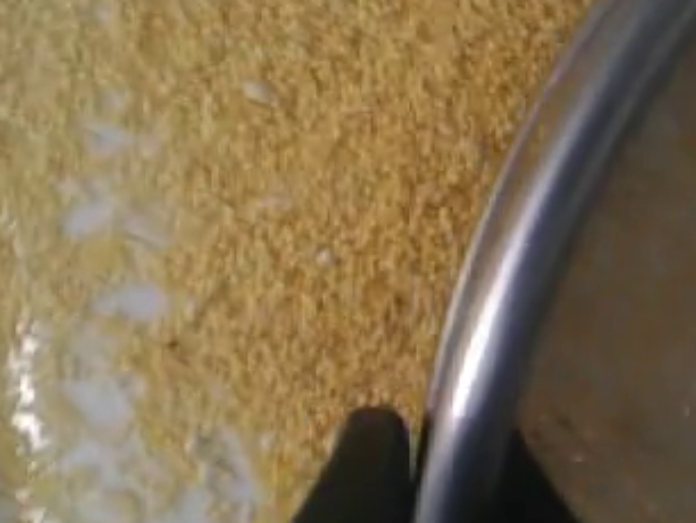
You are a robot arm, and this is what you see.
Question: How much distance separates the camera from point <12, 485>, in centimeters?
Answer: 17.0 centimeters

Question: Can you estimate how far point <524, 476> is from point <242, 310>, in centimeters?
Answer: 7.7 centimeters

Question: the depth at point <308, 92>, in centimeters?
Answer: 16.3 centimeters

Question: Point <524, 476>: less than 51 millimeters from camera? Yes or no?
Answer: No

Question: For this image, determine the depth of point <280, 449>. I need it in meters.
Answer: 0.171 meters

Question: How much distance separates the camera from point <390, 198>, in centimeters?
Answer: 16.5 centimeters

